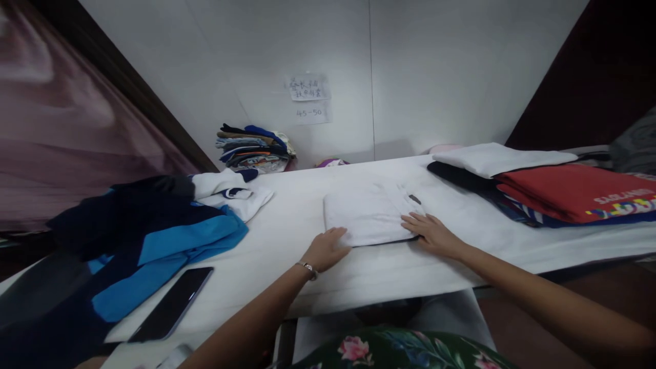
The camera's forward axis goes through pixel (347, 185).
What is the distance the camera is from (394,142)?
163.7 cm

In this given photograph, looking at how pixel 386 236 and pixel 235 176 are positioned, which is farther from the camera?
pixel 235 176

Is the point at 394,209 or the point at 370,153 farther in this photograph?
the point at 370,153

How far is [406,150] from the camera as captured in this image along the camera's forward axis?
1.747m

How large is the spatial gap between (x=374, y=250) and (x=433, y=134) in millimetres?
1708

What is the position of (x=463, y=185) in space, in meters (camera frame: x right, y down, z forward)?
(0.486, 0.001, 0.667)

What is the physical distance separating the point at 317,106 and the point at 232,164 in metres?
0.886

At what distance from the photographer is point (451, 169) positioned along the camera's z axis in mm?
767

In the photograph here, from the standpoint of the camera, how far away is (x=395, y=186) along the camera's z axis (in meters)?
0.626

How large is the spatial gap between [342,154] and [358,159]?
0.618 feet

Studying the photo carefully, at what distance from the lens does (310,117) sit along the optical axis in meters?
1.293

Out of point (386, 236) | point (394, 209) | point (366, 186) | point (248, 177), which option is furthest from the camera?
point (248, 177)

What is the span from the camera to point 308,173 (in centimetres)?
93.5

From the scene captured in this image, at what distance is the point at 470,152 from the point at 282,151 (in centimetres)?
115.1

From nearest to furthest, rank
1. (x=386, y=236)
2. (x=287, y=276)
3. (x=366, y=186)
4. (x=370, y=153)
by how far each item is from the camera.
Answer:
1. (x=287, y=276)
2. (x=386, y=236)
3. (x=366, y=186)
4. (x=370, y=153)

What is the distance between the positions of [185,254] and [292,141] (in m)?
1.219

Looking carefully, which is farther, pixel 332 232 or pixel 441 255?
pixel 332 232

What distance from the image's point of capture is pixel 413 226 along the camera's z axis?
16.44 inches

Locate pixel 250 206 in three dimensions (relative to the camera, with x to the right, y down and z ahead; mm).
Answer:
(-387, 116, 634)

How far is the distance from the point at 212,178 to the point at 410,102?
5.273 feet

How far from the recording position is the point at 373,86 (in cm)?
124.7

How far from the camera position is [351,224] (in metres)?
0.466

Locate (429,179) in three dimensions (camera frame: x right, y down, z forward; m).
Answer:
(0.376, -0.035, 0.734)
